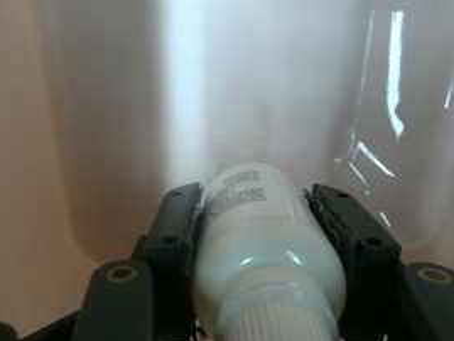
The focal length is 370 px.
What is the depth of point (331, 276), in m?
0.072
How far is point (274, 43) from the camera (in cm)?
11.4
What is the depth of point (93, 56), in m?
0.115
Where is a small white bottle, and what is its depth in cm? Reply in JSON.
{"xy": [267, 279], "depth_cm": 6.6}
